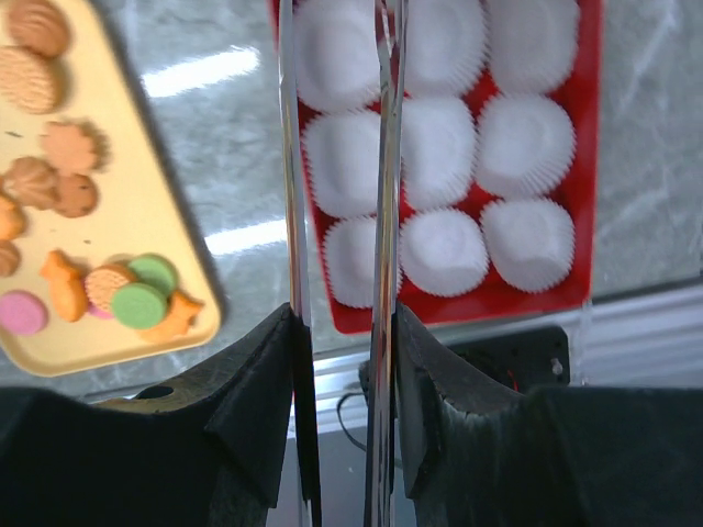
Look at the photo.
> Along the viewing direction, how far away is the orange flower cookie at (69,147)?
33.7 centimeters
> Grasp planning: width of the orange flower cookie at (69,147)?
4.2 centimeters
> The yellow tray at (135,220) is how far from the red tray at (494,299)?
31.5 centimeters
